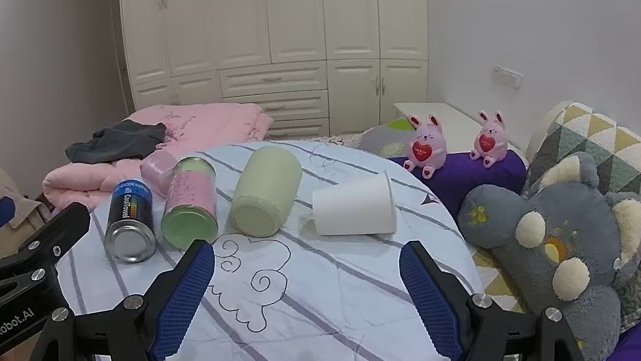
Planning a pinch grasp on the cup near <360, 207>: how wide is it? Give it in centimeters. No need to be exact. 6 cm
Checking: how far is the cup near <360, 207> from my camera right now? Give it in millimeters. 287 mm
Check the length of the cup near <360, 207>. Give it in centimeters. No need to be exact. 8 cm
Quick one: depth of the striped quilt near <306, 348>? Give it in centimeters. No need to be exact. 19 cm
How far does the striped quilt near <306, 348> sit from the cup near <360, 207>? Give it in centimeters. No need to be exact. 15 cm
